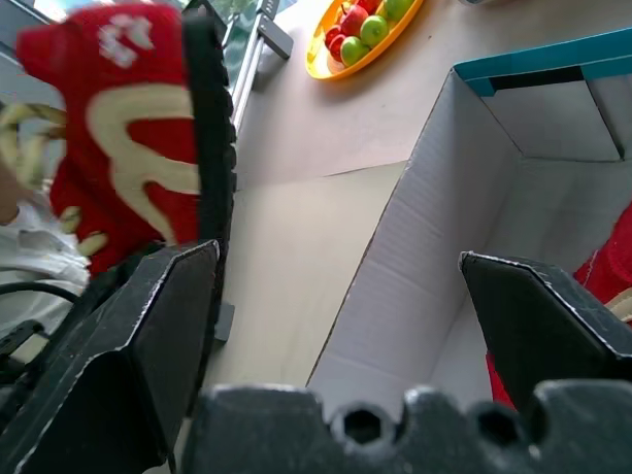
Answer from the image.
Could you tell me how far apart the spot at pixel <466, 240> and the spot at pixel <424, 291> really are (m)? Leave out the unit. 0.042
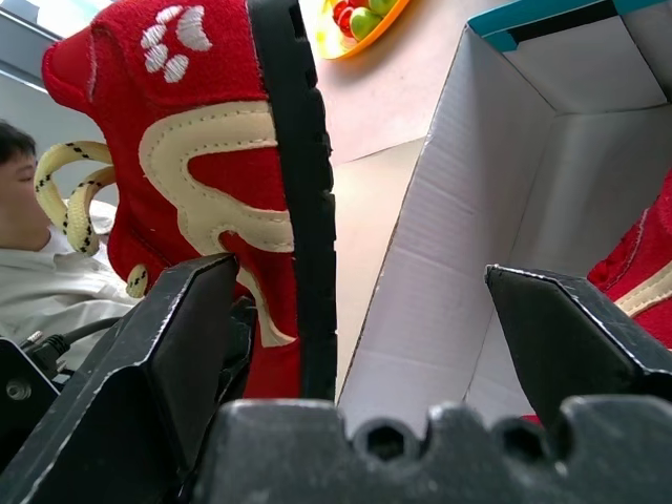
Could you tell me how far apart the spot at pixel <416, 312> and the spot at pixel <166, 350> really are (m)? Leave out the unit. 0.153
